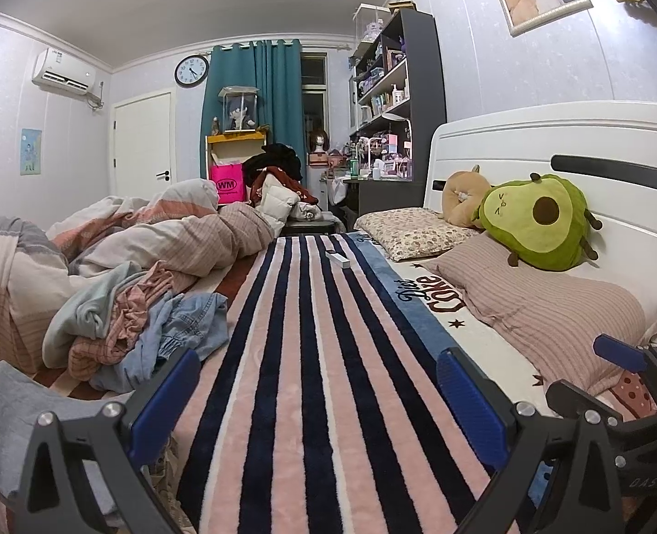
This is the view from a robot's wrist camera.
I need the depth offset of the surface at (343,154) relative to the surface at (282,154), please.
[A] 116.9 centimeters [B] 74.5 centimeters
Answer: B
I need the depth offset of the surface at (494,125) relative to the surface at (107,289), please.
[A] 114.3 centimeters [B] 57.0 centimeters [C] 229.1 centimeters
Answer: B
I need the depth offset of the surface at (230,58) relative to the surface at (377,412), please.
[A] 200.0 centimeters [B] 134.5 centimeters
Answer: A
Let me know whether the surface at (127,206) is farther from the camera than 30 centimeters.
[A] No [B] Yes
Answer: B
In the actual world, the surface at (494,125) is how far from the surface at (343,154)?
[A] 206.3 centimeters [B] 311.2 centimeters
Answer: A
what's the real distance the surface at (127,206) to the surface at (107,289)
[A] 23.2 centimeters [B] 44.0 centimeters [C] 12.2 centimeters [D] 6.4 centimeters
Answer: B
